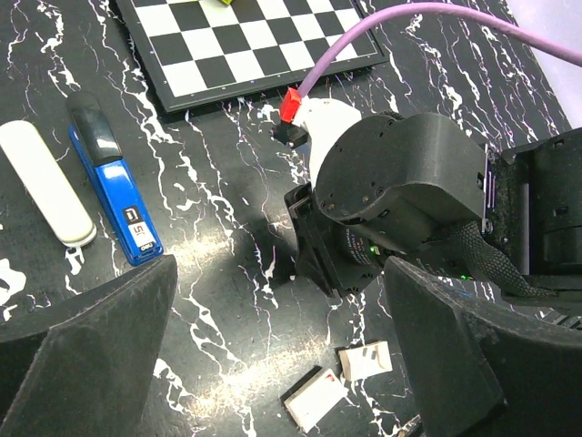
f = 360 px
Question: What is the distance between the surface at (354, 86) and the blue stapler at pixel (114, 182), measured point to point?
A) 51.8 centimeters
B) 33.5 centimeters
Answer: B

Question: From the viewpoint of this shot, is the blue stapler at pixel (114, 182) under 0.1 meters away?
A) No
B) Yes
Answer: A

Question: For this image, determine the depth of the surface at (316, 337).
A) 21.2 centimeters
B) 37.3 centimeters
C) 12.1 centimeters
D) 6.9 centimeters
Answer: B

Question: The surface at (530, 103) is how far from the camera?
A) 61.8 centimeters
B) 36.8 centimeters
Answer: A

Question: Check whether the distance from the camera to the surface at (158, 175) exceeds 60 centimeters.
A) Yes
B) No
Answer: B

